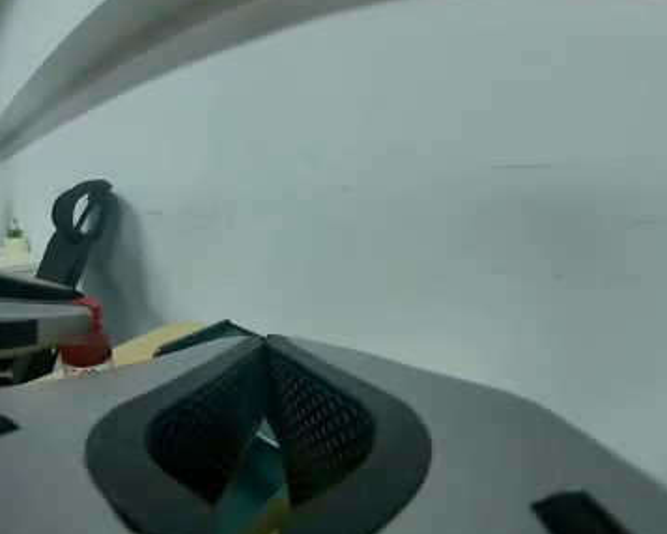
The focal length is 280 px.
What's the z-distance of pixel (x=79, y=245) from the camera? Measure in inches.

17.4 inches

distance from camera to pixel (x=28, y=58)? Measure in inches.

17.9 inches

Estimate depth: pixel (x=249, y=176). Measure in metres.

0.471 metres

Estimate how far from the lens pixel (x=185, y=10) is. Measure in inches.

16.3 inches

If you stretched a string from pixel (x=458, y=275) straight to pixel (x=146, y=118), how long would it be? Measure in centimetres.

73.8 centimetres

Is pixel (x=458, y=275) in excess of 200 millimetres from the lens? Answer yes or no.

yes

